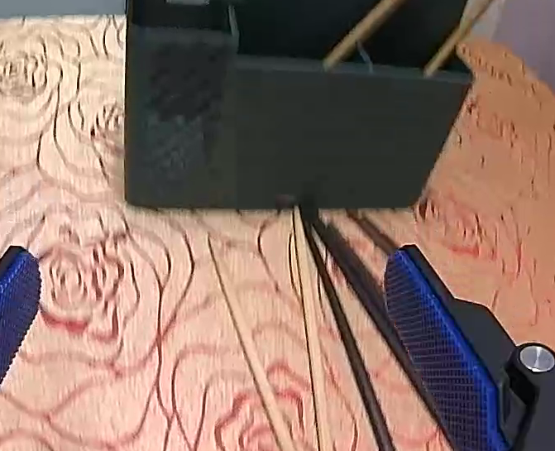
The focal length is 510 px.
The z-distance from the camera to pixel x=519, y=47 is 98 cm.
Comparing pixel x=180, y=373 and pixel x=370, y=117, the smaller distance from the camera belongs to pixel x=180, y=373.
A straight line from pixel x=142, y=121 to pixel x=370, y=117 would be 13 cm long.
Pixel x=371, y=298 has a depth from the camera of 30 cm.
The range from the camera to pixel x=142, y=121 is 27 cm.
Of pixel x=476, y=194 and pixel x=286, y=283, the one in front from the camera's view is pixel x=286, y=283.
